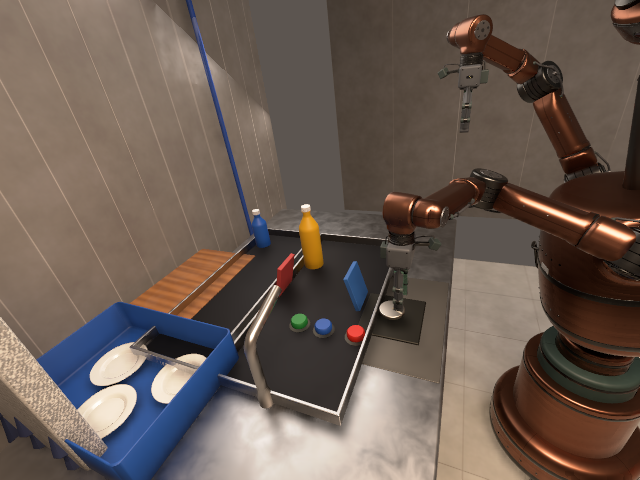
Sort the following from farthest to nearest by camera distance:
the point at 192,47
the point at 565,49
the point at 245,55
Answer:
the point at 565,49 > the point at 245,55 > the point at 192,47

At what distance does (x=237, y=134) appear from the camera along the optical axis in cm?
175.8

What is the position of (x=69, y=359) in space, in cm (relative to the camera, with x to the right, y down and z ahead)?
(-71.5, 34.1, 88.7)

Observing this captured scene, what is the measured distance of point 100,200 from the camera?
111.1cm

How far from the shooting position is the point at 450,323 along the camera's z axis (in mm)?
2050

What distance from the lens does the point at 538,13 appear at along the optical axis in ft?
7.732

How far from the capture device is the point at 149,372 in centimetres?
87.1

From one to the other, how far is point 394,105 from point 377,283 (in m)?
2.513

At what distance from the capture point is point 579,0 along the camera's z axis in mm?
2244

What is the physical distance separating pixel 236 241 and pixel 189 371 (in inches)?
42.03

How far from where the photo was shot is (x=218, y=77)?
1584 millimetres

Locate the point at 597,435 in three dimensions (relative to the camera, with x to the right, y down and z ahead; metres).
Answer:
(0.966, 0.680, 1.081)

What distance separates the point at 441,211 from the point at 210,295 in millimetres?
852

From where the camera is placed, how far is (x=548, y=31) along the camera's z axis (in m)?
2.384

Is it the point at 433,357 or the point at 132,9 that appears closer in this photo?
the point at 433,357

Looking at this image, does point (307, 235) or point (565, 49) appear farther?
point (565, 49)

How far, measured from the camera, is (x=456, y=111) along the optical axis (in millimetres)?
2876

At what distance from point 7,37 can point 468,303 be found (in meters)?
2.533

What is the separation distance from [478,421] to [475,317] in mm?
729

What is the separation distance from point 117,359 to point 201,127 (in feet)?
3.536

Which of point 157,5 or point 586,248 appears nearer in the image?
point 586,248

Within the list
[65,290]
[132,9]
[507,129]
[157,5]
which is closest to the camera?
[65,290]

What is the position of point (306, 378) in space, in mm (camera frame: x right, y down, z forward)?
(-34, 351, 787)
